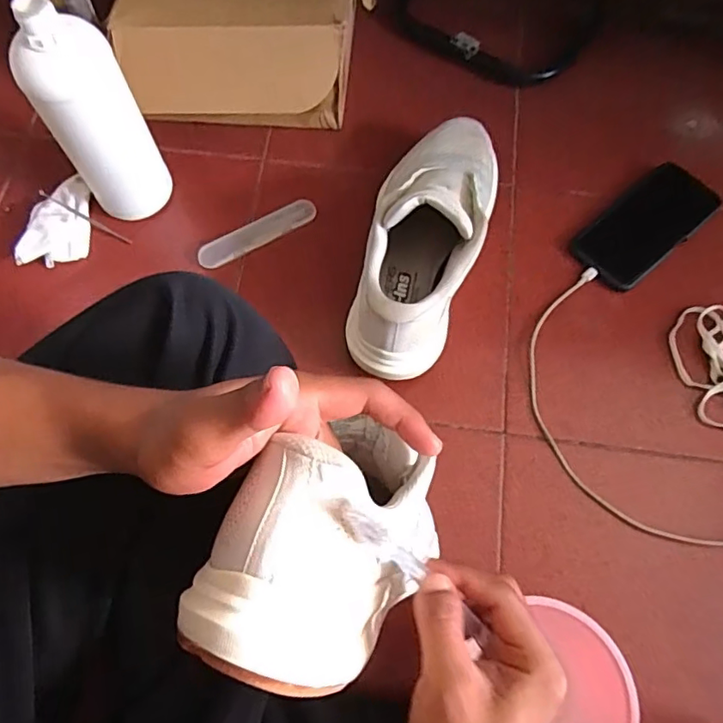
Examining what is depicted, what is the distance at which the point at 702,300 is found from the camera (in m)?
0.59

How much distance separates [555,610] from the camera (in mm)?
427

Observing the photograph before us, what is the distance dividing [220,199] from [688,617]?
0.63 meters

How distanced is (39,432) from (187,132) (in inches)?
21.29

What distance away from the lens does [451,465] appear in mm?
539

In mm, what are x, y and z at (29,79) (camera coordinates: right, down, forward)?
(-282, -239, 465)

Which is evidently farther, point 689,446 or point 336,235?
point 336,235

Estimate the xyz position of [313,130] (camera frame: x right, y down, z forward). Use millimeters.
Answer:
(-59, -282, 681)

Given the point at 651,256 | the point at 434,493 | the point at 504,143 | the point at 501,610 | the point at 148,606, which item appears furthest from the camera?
the point at 504,143

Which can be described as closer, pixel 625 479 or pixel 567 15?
pixel 625 479

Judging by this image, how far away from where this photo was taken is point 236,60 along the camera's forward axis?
1.910 feet

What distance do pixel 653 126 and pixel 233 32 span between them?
49.2cm

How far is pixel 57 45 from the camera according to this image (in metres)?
0.45

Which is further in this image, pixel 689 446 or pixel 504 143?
pixel 504 143

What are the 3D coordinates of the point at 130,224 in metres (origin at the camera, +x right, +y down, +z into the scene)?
(-0.266, -0.157, 0.628)

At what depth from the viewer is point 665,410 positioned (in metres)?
0.56

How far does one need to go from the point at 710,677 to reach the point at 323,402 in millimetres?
468

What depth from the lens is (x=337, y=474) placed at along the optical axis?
0.24 metres

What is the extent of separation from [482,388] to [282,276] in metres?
0.25

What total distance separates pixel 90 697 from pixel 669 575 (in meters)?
0.48

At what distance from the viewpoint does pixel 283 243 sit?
24.61 inches

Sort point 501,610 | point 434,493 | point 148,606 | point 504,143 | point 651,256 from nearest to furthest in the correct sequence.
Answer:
point 501,610, point 148,606, point 434,493, point 651,256, point 504,143

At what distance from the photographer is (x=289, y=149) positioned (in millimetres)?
672
